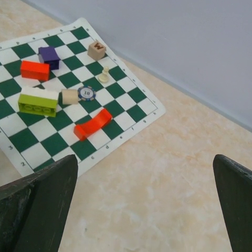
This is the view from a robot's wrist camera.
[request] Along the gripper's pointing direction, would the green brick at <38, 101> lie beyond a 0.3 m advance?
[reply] no
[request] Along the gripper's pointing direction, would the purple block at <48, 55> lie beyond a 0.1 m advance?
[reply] yes
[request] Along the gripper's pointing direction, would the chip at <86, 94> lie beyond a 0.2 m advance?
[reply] yes
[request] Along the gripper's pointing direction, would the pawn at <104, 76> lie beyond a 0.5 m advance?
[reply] no
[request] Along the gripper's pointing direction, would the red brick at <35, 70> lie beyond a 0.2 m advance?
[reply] yes
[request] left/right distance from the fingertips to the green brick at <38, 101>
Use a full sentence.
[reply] To be in line with the green brick at <38, 101>, the fingertips should slide 0.201 m to the left.
